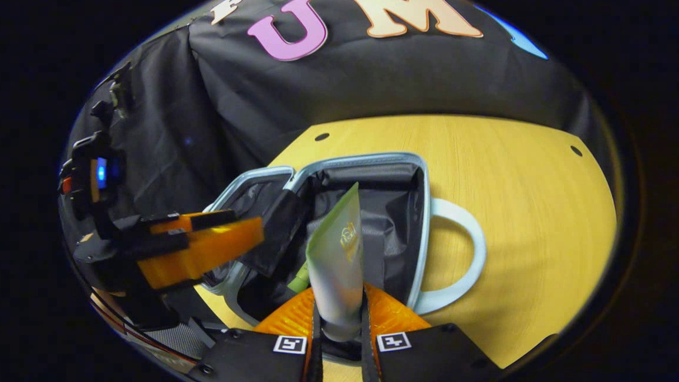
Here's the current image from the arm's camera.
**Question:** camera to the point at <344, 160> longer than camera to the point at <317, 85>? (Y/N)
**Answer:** N

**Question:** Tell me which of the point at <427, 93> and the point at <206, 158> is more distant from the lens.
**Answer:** The point at <206, 158>

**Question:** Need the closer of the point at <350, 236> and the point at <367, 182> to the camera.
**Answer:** The point at <350, 236>

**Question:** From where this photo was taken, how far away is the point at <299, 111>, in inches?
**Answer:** 26.1in

